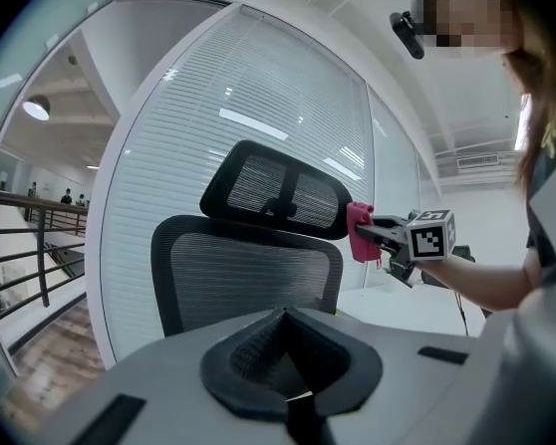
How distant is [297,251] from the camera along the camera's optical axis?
1.368 ft

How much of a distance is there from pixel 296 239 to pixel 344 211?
15.0 cm

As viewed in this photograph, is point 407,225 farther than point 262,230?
No

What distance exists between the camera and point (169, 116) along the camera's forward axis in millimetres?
345

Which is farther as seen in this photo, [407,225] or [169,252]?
[169,252]

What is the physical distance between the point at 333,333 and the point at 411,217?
11.41 inches

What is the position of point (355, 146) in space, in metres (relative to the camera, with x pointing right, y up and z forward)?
(0.426, 0.427, 0.739)

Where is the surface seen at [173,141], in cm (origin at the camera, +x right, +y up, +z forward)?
(-29.5, 23.2, 35.4)

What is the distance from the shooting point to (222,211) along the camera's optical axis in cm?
26.9

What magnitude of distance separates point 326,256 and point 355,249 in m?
0.13

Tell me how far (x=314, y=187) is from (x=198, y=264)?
0.32 metres

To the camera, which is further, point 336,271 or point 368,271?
point 368,271

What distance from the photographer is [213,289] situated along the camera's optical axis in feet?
0.98

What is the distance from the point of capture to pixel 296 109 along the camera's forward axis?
566 millimetres

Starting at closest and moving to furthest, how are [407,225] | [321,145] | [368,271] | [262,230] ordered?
[407,225] < [262,230] < [321,145] < [368,271]

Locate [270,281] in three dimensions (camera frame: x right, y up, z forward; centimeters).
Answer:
(-1.9, -14.9, 36.5)

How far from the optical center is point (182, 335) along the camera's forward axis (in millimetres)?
60

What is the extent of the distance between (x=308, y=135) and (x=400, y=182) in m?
0.95

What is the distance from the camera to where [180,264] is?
0.28 meters

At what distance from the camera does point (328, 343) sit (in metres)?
0.06

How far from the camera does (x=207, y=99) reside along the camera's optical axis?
39.8 cm

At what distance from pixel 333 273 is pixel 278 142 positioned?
494mm

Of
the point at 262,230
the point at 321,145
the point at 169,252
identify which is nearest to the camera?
the point at 169,252
